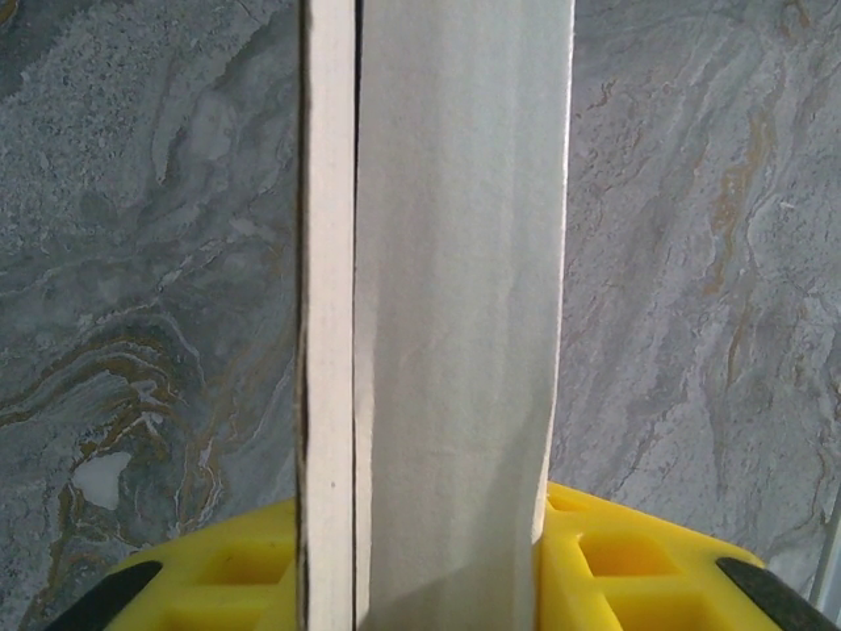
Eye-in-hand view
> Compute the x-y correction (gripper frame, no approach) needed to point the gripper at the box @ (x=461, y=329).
Right: 3 millimetres, then up: 42 millimetres
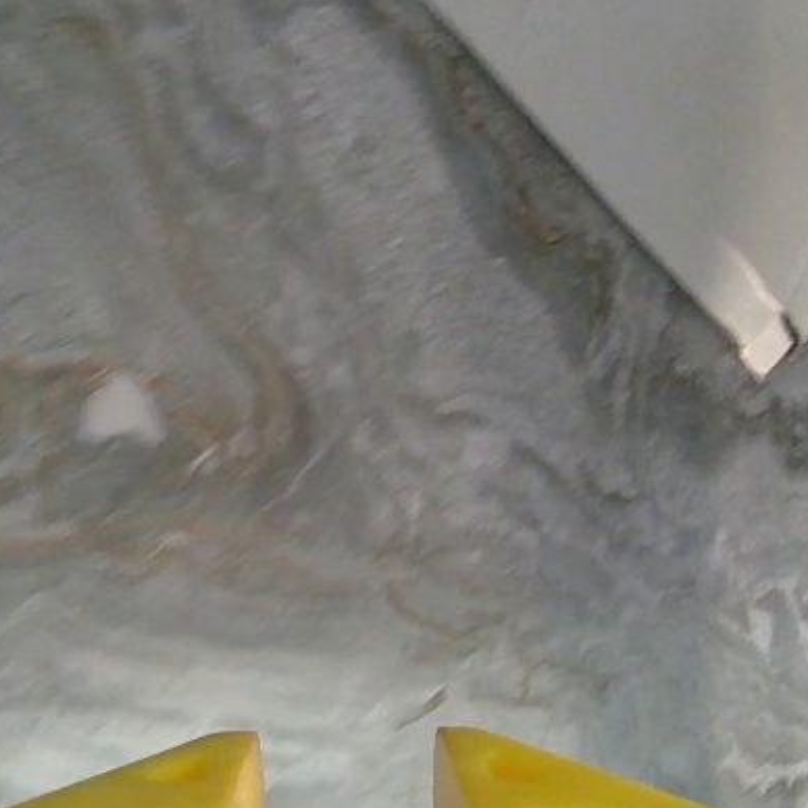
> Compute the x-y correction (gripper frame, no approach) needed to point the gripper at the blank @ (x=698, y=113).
Right: 150 millimetres, then up: 59 millimetres
